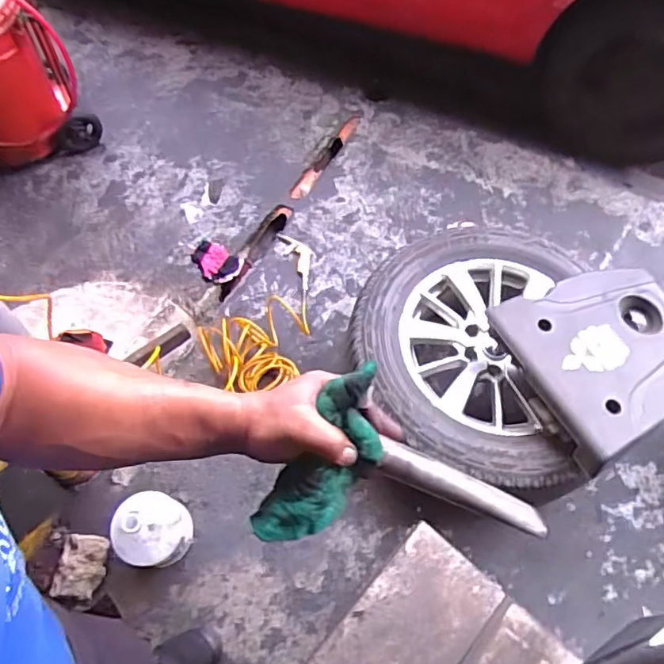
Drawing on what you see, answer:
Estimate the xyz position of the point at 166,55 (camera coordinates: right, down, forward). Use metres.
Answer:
(-0.641, -1.069, 2.174)

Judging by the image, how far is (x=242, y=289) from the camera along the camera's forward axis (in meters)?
1.667

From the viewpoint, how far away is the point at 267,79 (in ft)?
7.039

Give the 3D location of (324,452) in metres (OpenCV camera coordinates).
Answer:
(-0.006, 0.098, 0.461)

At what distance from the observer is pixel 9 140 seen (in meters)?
1.762

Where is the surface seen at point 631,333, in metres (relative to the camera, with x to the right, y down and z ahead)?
(0.694, 0.005, 1.303)

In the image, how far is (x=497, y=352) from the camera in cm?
139.8

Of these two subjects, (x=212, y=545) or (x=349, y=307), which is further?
(x=349, y=307)

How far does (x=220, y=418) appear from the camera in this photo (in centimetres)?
48.0

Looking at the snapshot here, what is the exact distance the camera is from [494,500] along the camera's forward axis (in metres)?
0.539

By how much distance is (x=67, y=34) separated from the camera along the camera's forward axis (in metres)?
2.173

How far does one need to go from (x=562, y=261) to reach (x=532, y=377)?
40.7 cm

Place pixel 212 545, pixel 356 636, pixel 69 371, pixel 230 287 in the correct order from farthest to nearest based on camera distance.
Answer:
pixel 230 287, pixel 212 545, pixel 356 636, pixel 69 371

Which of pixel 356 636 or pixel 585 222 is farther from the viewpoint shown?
pixel 585 222

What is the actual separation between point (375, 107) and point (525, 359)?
1.276 meters

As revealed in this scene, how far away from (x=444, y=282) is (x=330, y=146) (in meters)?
0.807

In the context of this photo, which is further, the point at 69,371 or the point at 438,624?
the point at 438,624

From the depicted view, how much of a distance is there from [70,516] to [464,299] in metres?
1.099

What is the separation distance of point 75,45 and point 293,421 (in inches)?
90.08

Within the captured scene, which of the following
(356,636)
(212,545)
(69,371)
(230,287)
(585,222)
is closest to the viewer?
(69,371)

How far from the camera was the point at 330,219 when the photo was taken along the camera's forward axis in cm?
186.0

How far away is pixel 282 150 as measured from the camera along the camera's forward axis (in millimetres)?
1982

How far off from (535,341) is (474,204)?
30.67 inches
